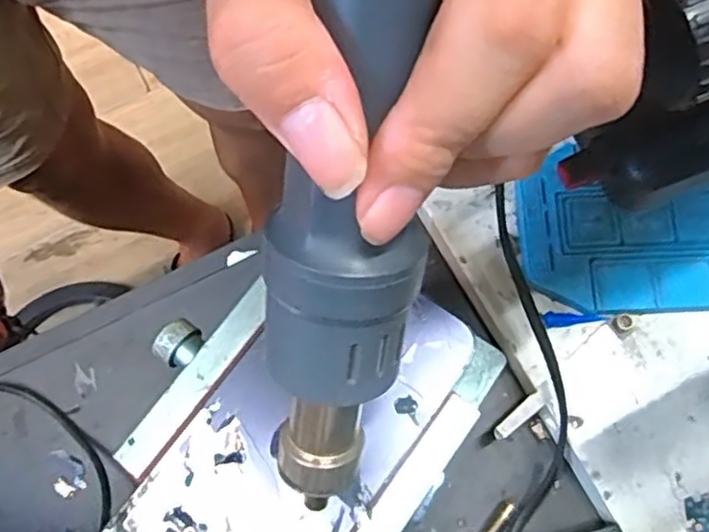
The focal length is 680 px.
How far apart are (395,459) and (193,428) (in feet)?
0.264

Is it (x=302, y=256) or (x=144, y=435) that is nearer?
(x=302, y=256)

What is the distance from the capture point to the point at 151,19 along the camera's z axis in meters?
0.595

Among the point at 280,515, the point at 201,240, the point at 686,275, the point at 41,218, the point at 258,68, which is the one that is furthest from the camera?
the point at 41,218

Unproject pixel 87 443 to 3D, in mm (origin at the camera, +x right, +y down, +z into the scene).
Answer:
(-130, 87, 339)

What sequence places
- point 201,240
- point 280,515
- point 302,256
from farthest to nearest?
1. point 201,240
2. point 280,515
3. point 302,256

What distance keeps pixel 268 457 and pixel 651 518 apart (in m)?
0.168

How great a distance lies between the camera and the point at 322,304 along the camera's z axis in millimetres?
162

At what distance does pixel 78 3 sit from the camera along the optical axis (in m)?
0.562

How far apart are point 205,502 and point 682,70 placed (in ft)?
0.719

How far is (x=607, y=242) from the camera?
0.322 metres

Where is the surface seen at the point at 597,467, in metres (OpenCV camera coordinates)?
(0.108, 0.090, 0.299)

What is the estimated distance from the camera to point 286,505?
10.31 inches

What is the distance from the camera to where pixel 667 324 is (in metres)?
0.315

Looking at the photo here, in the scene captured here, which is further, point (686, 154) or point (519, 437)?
point (519, 437)

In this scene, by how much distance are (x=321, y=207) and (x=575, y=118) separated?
59 millimetres

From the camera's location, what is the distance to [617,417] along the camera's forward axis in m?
0.306

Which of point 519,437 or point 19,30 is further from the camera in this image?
point 19,30

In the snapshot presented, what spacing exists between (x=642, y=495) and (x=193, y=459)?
0.631 ft

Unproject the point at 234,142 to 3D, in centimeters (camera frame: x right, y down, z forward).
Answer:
(-14.5, -15.0, 83.8)

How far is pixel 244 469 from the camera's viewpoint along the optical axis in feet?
0.874

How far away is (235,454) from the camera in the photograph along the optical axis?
0.269m

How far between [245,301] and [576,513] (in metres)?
0.182
